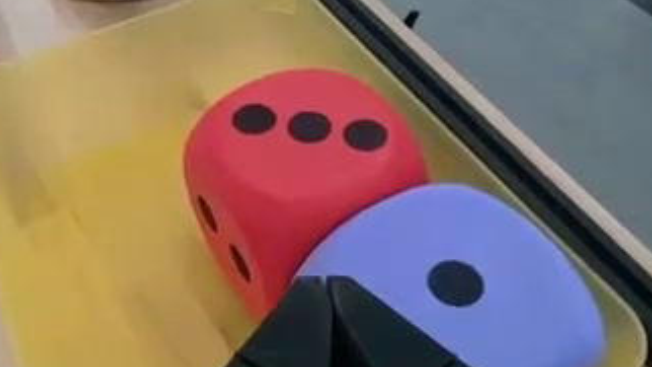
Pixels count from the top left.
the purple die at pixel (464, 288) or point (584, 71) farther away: point (584, 71)
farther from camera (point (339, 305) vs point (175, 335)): point (175, 335)
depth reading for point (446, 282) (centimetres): 21
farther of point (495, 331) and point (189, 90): point (189, 90)
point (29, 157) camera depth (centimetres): 33
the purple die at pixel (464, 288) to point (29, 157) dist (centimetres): 24
